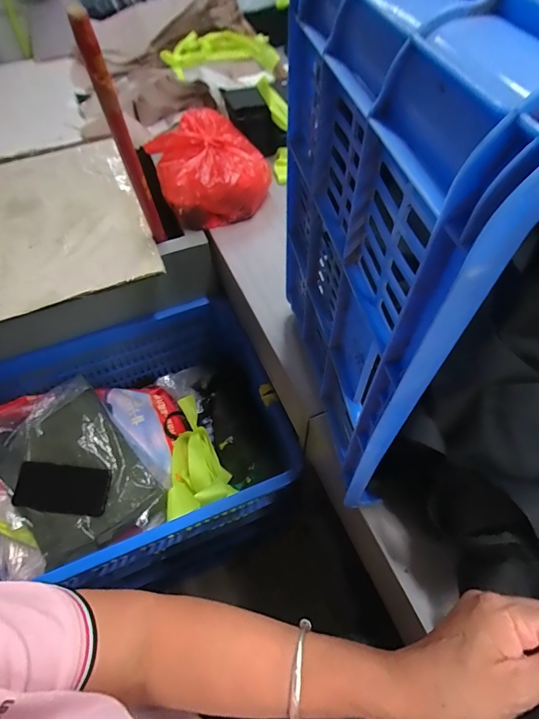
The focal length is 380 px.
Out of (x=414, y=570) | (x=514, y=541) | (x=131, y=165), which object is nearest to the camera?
(x=514, y=541)

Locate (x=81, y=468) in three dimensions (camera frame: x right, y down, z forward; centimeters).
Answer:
(-34.8, 20.2, 70.8)

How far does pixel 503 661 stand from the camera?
235 mm

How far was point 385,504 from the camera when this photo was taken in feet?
1.402

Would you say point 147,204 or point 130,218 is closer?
point 147,204

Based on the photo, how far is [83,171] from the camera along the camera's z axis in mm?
764

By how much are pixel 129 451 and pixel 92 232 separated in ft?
1.371

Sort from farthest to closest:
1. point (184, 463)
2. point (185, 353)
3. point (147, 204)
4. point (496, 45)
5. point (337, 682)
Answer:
1. point (185, 353)
2. point (184, 463)
3. point (147, 204)
4. point (337, 682)
5. point (496, 45)

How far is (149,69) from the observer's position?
0.961m

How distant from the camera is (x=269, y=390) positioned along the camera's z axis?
672 mm

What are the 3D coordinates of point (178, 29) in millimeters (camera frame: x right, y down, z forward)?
(-236, -853, 988)

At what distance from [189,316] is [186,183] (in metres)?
0.254

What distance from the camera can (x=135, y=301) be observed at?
29.03 inches

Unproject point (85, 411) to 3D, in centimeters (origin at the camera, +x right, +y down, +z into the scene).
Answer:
(-35.8, 10.2, 74.3)

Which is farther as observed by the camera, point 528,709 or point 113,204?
point 113,204

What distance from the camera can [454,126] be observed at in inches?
6.14

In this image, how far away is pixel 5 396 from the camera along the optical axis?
742mm

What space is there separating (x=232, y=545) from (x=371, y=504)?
0.511 metres

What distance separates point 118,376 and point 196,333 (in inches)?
7.62

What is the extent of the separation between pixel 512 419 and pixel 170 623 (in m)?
0.332

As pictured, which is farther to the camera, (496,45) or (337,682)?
(337,682)

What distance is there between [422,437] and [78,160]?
33.01 inches

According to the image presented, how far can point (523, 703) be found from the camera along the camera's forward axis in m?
0.224
